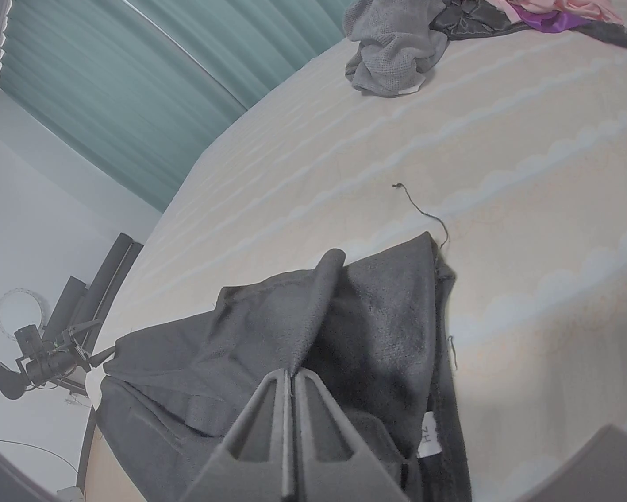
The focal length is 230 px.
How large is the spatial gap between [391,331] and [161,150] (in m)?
2.192

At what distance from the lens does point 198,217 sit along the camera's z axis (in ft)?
1.532

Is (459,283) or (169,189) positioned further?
(169,189)

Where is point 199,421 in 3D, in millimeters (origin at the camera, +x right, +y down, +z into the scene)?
(-92, 144, 150)

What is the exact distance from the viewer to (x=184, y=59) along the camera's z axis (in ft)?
3.474

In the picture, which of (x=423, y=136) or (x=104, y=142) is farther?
(x=104, y=142)

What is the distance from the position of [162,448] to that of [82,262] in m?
2.482

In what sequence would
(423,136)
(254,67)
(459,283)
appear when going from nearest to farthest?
(459,283), (423,136), (254,67)

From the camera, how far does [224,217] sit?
1.216 ft

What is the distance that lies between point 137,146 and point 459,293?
2329 millimetres

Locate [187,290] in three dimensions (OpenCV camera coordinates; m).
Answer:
(-0.190, 0.060, 0.312)

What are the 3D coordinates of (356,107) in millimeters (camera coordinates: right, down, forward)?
(67, -208, 302)

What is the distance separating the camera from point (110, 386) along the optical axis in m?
0.277

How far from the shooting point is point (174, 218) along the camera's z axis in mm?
669

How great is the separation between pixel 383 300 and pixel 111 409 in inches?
17.80

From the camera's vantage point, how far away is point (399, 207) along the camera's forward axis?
0.553 ft

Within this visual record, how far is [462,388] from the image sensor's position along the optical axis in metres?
0.089

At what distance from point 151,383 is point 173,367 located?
2.33 inches

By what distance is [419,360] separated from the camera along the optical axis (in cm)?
10.1

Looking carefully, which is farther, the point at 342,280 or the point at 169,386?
the point at 169,386

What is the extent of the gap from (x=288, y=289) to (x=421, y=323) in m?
0.101

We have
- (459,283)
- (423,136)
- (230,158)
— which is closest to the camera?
(459,283)

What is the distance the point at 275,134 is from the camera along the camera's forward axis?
17.80 inches
